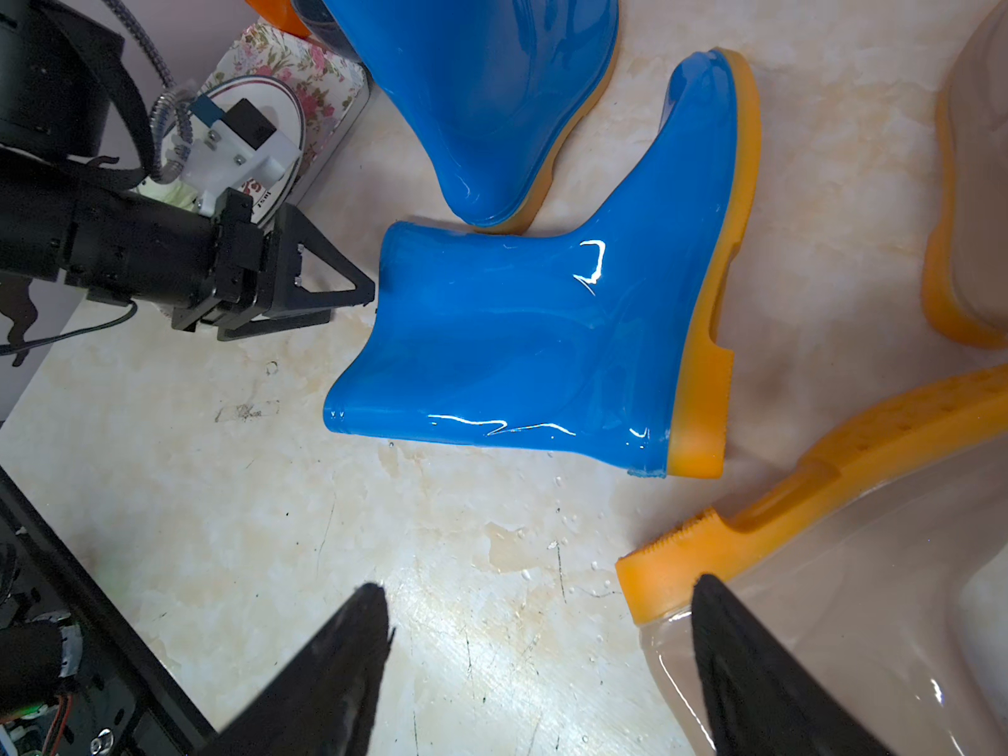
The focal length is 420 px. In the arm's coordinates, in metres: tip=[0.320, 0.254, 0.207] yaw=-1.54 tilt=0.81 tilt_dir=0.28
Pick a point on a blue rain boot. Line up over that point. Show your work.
Blue rain boot: at (539, 342)
Spot straight below the gripper: (617, 545)
Offset right in the picture ≈ -0.040 m
Offset up in the picture ≈ 0.117 m
Picture right, in the arm's axes = (cos(yaw), sin(yaw)) = (cos(-1.54), sin(-1.54)) = (0.031, -1.000)
Picture up, in the arm's axes = (-sin(yaw), cos(yaw)) = (1.000, 0.031)
Move = offset right · picture right + offset up · picture up = -0.040 · (0.031, -1.000) + 0.117 · (1.000, 0.031) = (0.116, 0.044) m
New position = tip + move = (0.320, 0.254) + (0.116, 0.044) = (0.436, 0.298) m
Distance to move = √(0.116² + 0.044²) = 0.124 m
Lined up before moving (within 0.02 m)? 0.124 ≥ 0.02, so no
